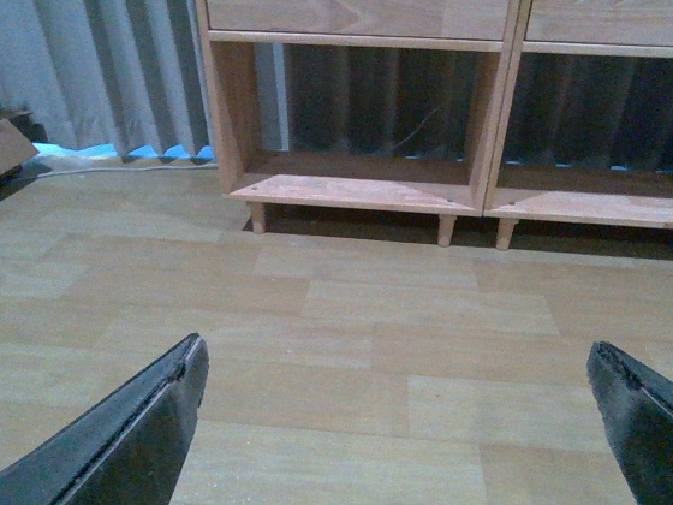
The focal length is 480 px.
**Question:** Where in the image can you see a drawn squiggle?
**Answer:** Not in the image

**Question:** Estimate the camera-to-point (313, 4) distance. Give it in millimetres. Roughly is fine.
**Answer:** 895 mm

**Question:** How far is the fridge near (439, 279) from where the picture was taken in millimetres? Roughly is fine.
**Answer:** Can't see any fridge

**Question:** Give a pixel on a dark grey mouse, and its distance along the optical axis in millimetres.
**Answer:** Not in the image

